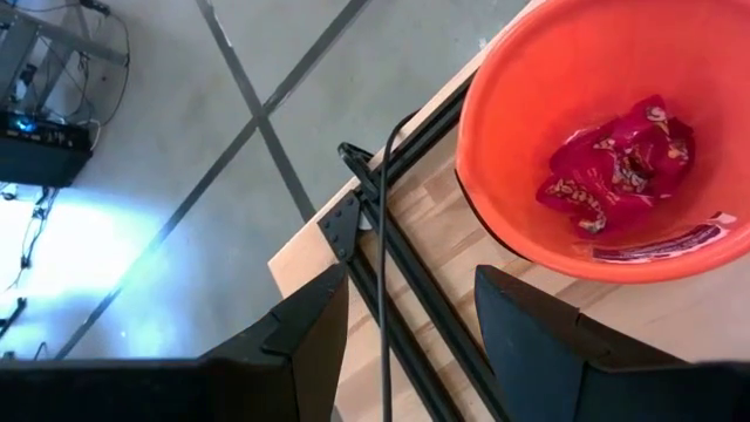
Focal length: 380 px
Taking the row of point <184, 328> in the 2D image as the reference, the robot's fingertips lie above it.
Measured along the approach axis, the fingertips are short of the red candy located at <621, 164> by 7.0in.
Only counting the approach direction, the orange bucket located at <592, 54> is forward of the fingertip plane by 6.8in.
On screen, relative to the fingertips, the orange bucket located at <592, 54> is higher.
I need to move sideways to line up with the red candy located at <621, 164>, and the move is 6.6in right.
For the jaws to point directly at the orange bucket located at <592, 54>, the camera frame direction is up.
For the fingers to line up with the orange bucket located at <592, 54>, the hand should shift 5.1in right.
